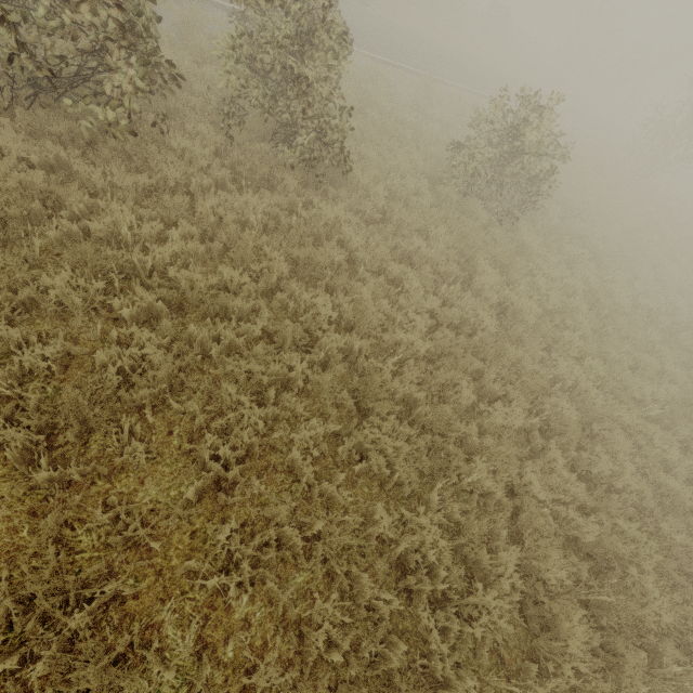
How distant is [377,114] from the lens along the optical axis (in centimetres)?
1039

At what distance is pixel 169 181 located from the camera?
5453 millimetres

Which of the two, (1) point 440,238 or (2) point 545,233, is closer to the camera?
(1) point 440,238

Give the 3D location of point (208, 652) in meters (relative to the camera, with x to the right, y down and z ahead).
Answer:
(-1.18, 2.62, 2.97)

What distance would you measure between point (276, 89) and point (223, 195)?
2.69 meters

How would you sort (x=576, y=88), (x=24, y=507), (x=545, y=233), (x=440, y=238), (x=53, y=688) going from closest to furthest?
(x=53, y=688)
(x=24, y=507)
(x=440, y=238)
(x=545, y=233)
(x=576, y=88)

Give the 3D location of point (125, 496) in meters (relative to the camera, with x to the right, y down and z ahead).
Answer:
(-2.14, 1.45, 3.34)

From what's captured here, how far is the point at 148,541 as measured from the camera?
3072 millimetres

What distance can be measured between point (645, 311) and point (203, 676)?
12.9m

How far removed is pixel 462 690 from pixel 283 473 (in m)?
2.83

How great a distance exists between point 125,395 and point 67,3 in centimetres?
539

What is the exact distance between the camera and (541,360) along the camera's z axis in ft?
23.9

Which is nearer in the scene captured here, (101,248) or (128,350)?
(128,350)

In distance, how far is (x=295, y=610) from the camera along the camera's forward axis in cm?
337

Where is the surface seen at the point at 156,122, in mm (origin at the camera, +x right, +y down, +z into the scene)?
(-3109, -3658, 5668)

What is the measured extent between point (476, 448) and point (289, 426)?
2.90 m

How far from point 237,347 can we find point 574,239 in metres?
12.1

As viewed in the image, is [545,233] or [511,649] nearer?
[511,649]

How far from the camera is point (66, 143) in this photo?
5320mm

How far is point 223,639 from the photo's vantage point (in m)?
3.05

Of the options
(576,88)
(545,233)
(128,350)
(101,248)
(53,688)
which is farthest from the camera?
(576,88)

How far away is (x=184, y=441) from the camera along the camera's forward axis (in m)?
3.82
